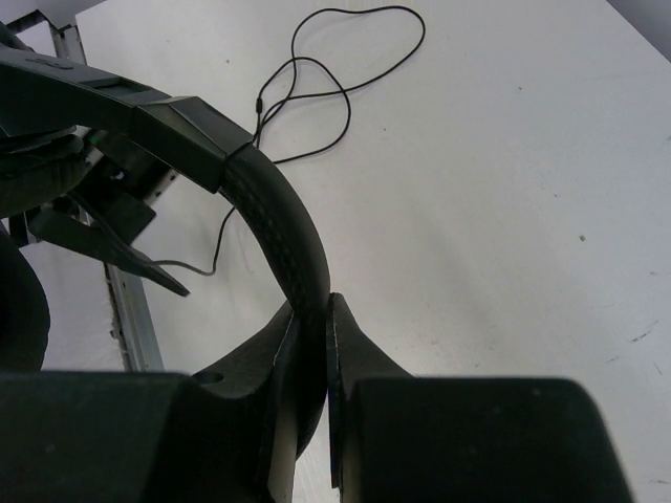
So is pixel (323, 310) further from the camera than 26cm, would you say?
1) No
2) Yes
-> 1
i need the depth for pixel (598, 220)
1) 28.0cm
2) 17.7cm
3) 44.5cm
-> 3
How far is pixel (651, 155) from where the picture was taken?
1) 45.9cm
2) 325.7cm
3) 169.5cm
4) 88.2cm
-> 1
